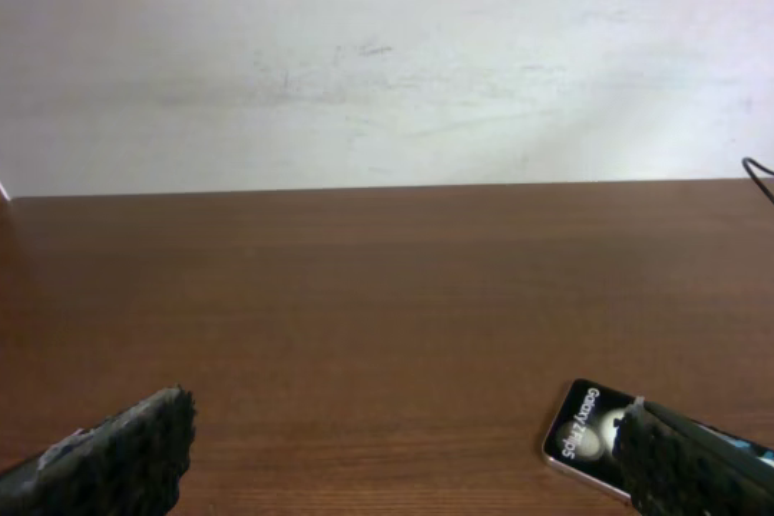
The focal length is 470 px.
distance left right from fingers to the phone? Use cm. 9.6 centimeters right
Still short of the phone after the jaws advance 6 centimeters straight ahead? yep
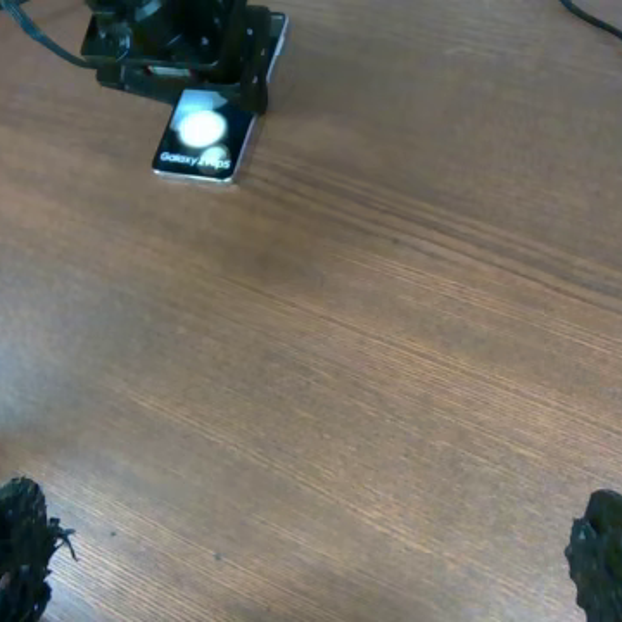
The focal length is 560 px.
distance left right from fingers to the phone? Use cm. 9.0 centimeters left
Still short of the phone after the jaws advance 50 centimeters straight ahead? nope
